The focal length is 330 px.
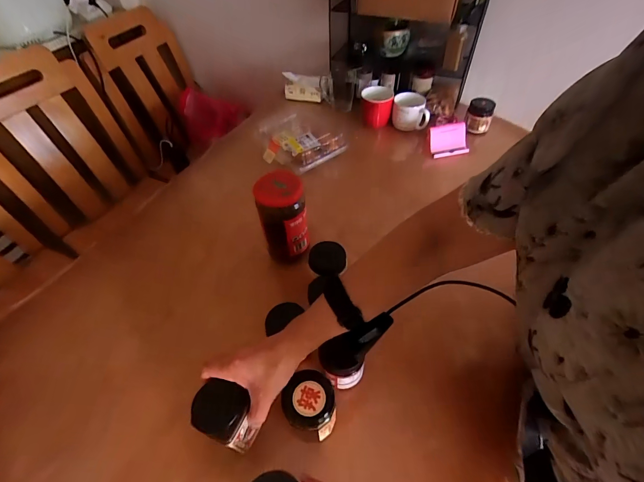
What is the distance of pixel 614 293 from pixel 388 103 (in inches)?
31.73

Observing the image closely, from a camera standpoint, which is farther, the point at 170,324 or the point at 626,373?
the point at 170,324

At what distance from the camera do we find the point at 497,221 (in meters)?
0.304

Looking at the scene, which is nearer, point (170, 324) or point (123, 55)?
point (170, 324)

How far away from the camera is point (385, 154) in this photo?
90.9 centimetres

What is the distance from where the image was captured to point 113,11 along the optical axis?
1246 mm

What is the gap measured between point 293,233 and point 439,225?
0.944 ft

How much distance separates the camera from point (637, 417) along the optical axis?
20.6cm

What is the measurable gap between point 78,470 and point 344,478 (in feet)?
1.133

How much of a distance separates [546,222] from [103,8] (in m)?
1.565

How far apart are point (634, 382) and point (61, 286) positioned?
80.8 centimetres

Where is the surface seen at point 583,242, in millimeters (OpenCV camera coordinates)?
(193, 1, 246)

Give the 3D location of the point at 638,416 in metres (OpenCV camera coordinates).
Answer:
(0.195, 0.108, 0.206)

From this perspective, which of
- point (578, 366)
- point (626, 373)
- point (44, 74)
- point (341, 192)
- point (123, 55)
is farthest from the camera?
point (123, 55)

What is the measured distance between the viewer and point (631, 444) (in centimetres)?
20.4

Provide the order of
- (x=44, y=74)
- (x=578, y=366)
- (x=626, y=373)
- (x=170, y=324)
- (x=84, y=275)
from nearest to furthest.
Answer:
(x=626, y=373) → (x=578, y=366) → (x=170, y=324) → (x=84, y=275) → (x=44, y=74)

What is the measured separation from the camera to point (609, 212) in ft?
0.716

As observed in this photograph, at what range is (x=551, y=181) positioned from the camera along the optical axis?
23.8 centimetres

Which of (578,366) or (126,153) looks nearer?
(578,366)

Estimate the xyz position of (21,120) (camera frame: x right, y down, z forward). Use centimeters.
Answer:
(-90.3, -36.3, 98.7)

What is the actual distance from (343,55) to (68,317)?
0.973m

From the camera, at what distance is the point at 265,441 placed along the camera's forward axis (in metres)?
0.469

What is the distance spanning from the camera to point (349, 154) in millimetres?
866
